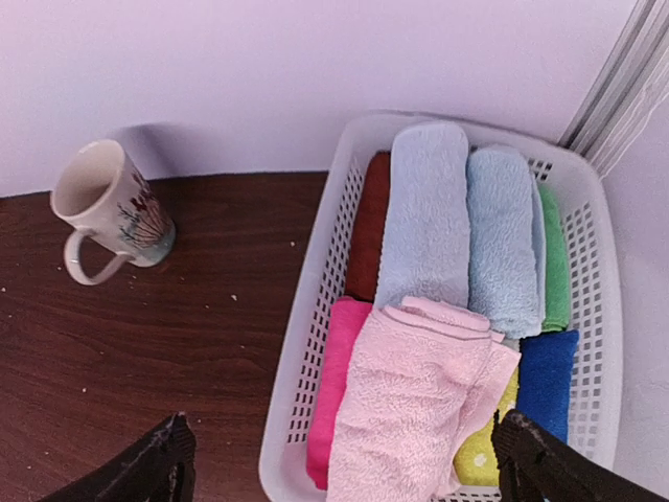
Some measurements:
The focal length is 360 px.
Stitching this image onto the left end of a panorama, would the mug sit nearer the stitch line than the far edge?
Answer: No.
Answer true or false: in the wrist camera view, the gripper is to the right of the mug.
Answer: True.
